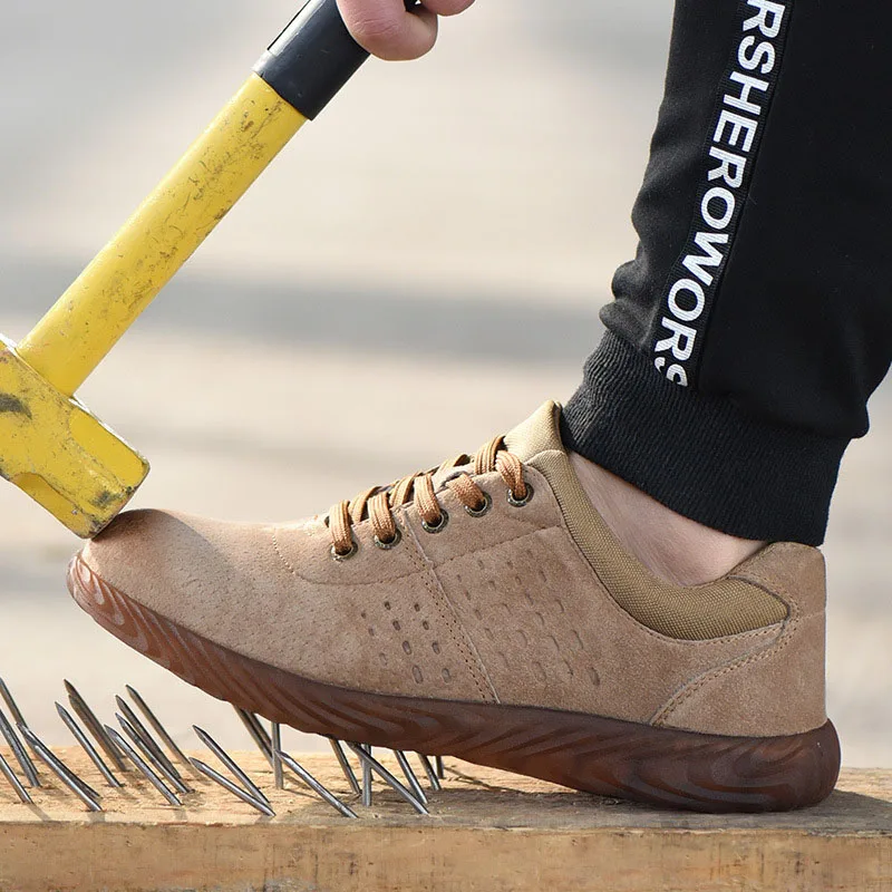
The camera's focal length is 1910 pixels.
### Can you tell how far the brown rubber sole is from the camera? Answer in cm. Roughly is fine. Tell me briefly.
About 71 cm from the camera.

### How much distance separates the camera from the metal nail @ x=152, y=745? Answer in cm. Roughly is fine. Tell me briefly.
About 76 cm from the camera.

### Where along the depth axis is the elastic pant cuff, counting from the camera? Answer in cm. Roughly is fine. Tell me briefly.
Estimated at 71 cm.

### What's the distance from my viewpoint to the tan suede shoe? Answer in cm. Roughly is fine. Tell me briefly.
I'd say 71 cm.

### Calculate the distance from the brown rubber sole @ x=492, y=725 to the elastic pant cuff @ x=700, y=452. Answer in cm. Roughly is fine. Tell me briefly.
They're about 13 cm apart.

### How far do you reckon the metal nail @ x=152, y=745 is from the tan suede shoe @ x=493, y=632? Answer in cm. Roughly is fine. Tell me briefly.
15 cm or so.

